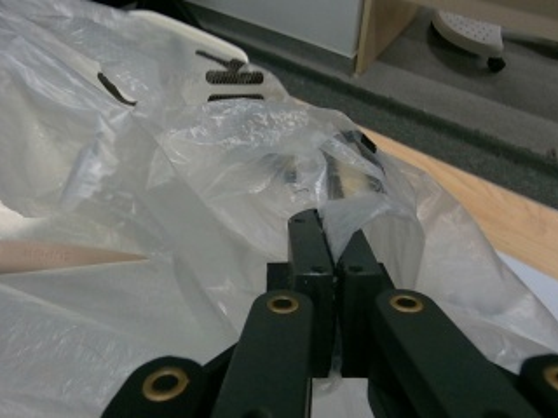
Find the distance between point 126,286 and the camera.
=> 24.0 cm
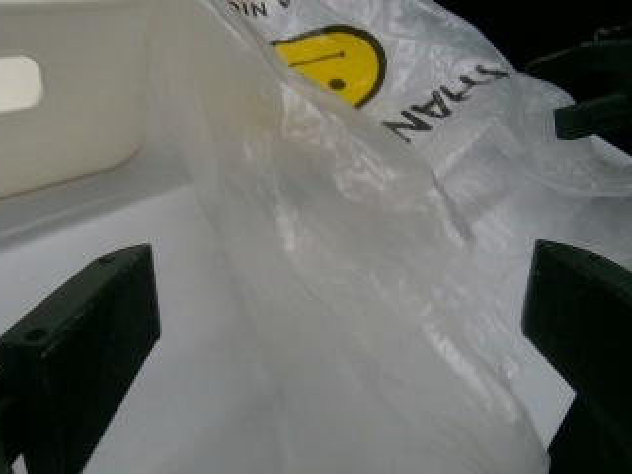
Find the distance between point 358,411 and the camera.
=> 18.1 cm
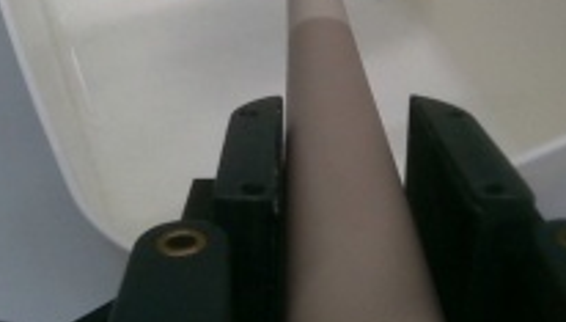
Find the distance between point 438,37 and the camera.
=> 30.9 cm
